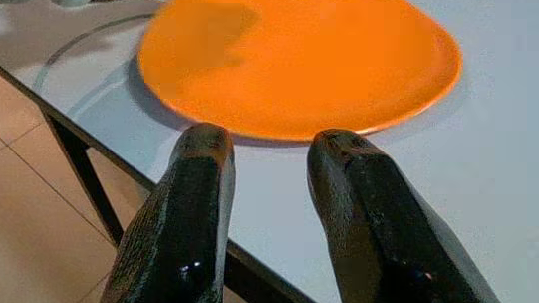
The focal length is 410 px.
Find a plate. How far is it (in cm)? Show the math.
Pixel: (300, 40)
Opposite edges: (164, 7), (437, 101)
Size in pixels = sqrt((437 - 164)^2 + (101 - 7)^2) = 289 px
True size: about 22.2 cm
Depth = focal length * true size / size in pixels = 410 * 22.2 / 289 = 31.5 cm
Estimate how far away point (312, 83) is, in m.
0.280
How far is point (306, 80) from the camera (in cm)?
28.4
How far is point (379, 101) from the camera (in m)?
0.260
